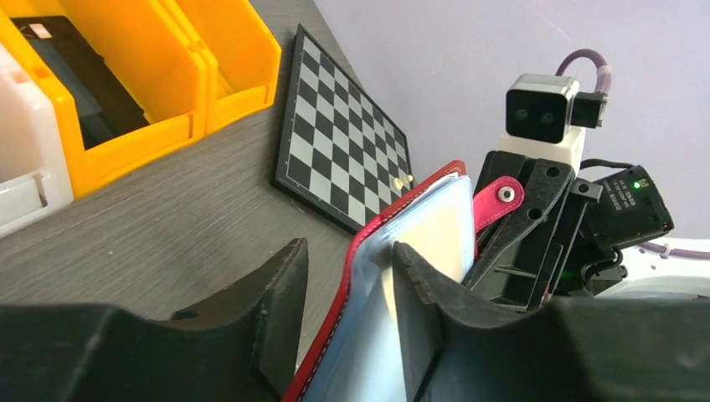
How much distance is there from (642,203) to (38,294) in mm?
414

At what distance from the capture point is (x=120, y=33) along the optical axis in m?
0.284

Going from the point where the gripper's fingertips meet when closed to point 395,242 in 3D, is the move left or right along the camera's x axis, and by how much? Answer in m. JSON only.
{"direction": "right", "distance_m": 0.019}

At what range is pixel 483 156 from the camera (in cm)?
73.1

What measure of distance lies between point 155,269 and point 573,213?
301mm

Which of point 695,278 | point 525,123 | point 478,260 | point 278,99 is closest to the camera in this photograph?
point 478,260

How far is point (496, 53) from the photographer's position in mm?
652

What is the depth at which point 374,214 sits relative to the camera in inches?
20.75

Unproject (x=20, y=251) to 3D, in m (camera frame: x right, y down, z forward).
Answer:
(-0.199, 0.029, 0.212)

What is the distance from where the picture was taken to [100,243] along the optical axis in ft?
0.812

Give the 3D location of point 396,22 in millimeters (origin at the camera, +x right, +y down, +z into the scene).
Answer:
(79, -343, 686)

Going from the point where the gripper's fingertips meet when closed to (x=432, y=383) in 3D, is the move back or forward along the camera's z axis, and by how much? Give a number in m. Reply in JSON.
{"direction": "back", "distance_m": 0.077}

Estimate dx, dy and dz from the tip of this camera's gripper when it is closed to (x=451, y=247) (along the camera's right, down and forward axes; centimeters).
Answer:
(5.0, 0.4, 2.5)

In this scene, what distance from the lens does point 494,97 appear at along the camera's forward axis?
68.1 centimetres

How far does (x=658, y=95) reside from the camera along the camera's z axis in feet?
1.968

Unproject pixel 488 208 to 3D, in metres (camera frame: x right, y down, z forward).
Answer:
(0.083, 0.004, 0.224)

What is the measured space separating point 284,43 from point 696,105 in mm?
674

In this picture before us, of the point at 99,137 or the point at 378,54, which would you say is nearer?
the point at 99,137

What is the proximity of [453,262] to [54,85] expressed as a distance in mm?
225

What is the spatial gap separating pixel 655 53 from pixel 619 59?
0.049m

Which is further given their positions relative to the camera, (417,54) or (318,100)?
(417,54)

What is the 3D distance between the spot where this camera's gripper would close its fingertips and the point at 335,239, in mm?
315

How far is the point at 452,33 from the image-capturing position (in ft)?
2.174

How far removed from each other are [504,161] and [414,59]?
1.701 feet

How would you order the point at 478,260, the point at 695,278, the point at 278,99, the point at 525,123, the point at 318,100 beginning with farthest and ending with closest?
the point at 318,100, the point at 278,99, the point at 695,278, the point at 525,123, the point at 478,260

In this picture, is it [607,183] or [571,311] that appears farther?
[607,183]

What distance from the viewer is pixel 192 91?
288mm
